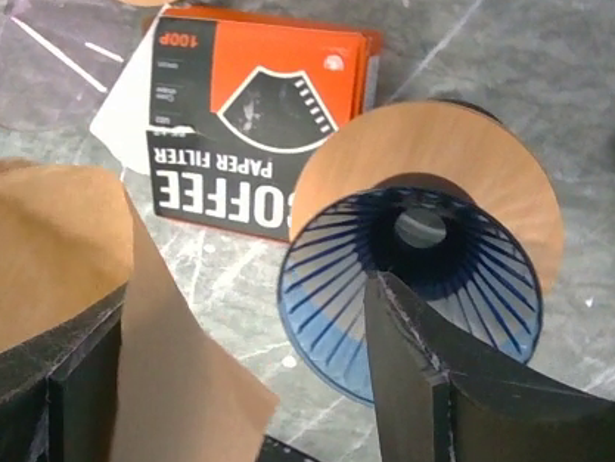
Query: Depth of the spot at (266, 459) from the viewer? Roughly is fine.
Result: The distance between the lens and the spot at (266, 459) is 53 cm.
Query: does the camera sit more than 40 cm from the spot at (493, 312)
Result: no
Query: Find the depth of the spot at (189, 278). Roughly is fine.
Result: The image puts the spot at (189, 278) at a depth of 50 cm.
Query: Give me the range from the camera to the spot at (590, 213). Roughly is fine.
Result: The spot at (590, 213) has a depth from the camera of 40 cm.
